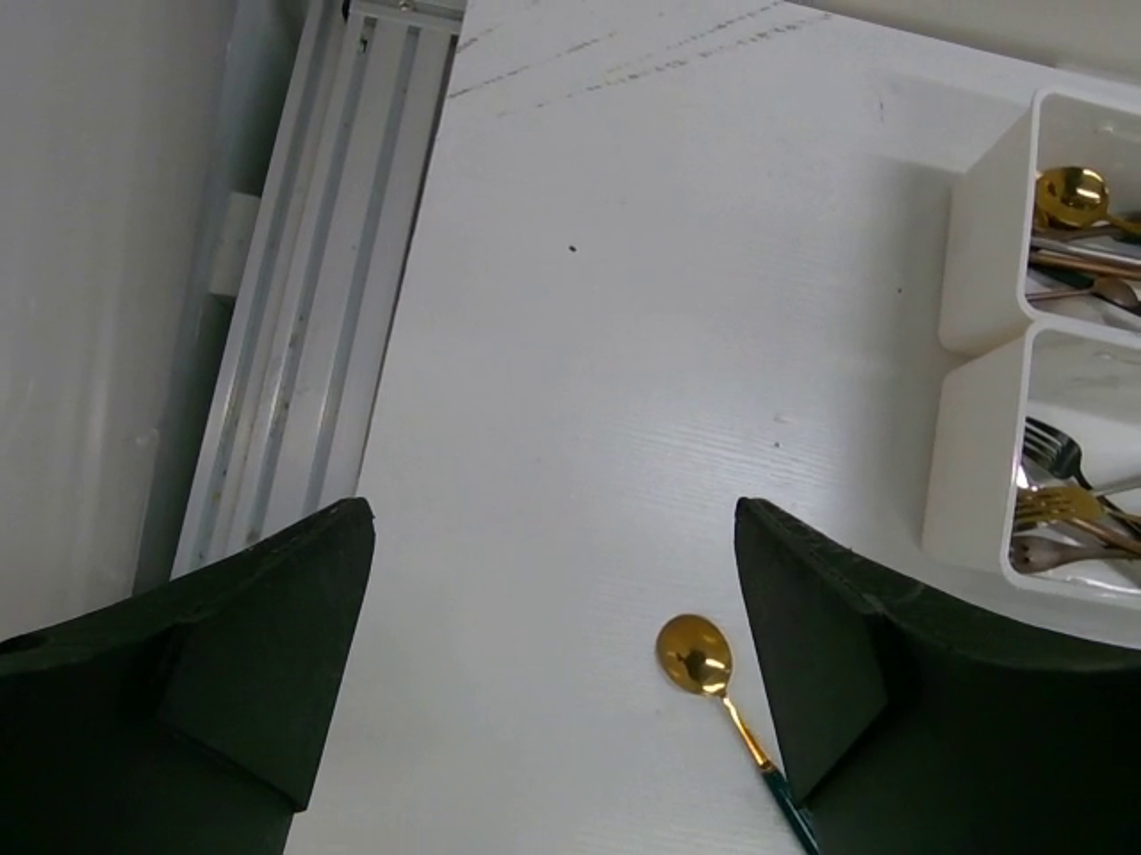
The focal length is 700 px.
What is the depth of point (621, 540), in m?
0.42
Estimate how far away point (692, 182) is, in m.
0.46
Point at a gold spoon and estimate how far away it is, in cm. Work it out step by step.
Pixel: (1072, 195)
Edges: (1086, 227), (1092, 170)
Size in pixels = sqrt((1092 - 1086)^2 + (227 - 170)^2) = 57 px
Physical size: about 3.6 cm
Depth = focal length * physical size / size in pixels = 700 * 3.6 / 57 = 44.2 cm
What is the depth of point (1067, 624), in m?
0.44
